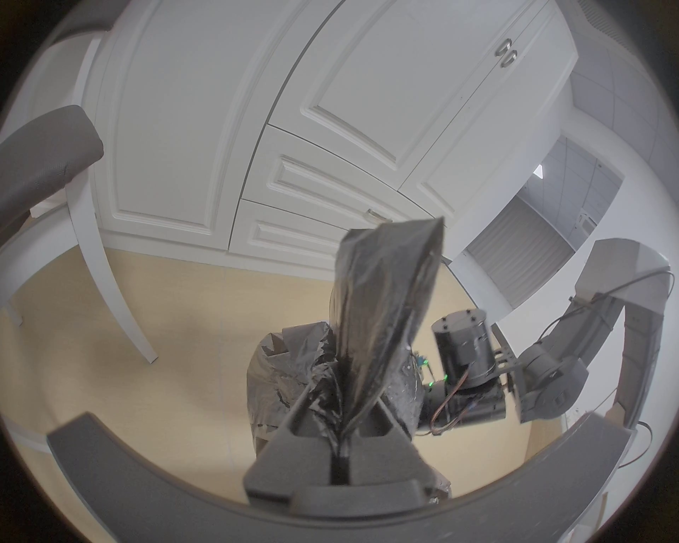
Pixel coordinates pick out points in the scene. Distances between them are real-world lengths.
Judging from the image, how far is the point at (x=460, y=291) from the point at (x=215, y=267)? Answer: Approximately 222.4 cm.
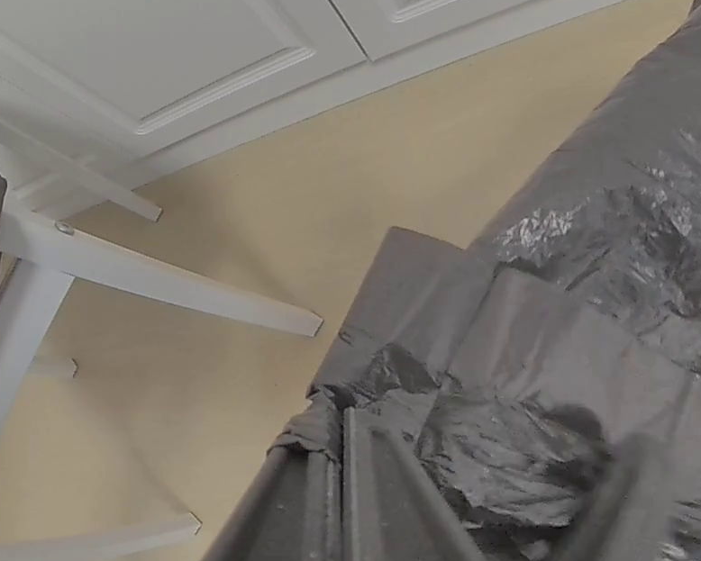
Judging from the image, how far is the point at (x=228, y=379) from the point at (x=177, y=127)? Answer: Approximately 36.5 cm.
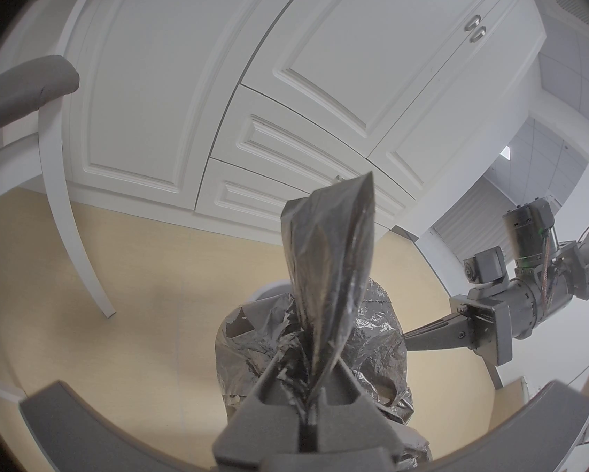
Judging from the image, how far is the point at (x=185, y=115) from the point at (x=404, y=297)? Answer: Approximately 131.3 cm.
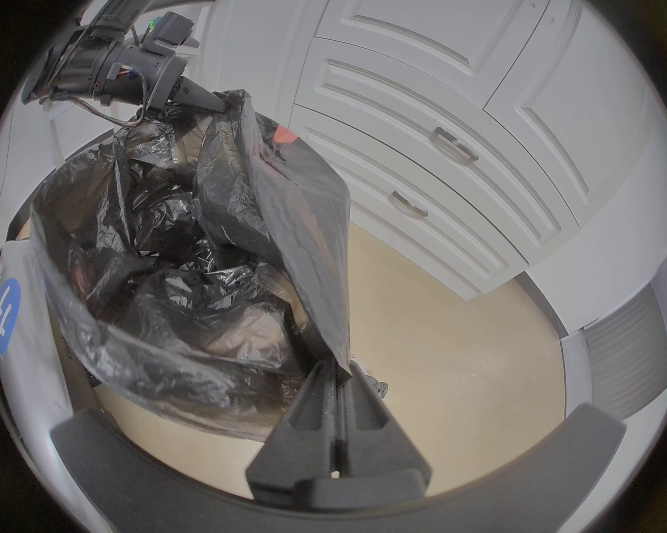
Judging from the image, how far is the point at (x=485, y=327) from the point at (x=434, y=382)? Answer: Approximately 37.1 cm.
